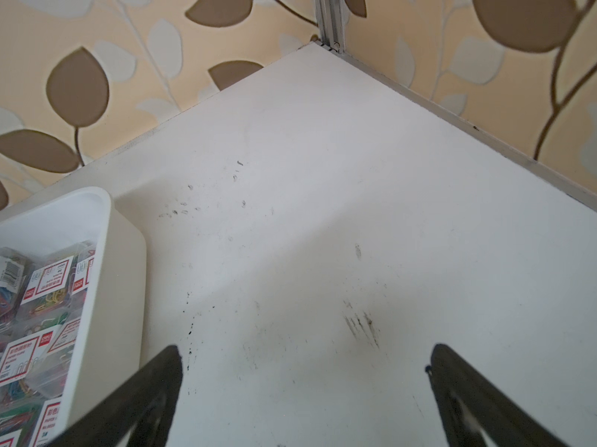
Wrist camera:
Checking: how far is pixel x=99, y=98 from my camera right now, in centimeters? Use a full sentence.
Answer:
The camera sees pixel x=99, y=98 at a depth of 41.0 centimeters.
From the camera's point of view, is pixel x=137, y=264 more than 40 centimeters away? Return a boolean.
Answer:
False
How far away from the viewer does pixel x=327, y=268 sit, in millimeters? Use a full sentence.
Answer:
From the lens, pixel x=327, y=268 is about 227 millimeters away.
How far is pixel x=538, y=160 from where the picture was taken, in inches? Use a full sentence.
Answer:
Along the camera's viewing axis, pixel x=538, y=160 is 11.1 inches out.
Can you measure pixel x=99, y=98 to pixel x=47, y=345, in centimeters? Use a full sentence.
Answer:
The vector from pixel x=99, y=98 to pixel x=47, y=345 has a length of 35.7 centimeters.
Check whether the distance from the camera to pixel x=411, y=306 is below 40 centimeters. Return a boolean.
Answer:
True
